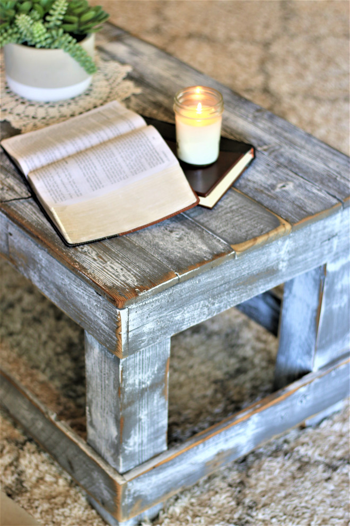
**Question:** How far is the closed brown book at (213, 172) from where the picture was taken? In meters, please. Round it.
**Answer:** Somewhere near 1.41 m.

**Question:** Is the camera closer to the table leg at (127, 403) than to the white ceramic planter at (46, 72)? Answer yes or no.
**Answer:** Yes.

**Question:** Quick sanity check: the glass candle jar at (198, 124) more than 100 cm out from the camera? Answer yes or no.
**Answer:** Yes.

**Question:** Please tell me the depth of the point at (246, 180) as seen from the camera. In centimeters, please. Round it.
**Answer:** 144 cm.

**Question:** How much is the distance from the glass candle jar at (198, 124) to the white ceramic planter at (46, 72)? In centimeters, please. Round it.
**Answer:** They're about 33 cm apart.

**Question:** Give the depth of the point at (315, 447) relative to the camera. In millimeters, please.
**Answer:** 1604 mm.

